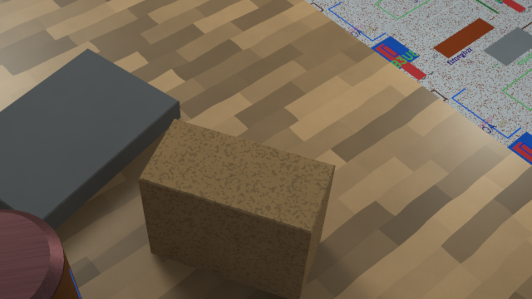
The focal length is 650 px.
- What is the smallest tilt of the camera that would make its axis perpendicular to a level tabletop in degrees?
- approximately 40°
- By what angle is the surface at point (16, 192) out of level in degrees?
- approximately 0°
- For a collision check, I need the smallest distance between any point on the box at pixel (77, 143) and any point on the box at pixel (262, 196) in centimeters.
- approximately 4.4 cm
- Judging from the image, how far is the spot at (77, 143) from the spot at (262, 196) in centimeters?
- approximately 15.1 cm
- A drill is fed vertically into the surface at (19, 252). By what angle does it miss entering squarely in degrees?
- approximately 0°
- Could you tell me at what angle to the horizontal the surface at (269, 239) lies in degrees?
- approximately 90°
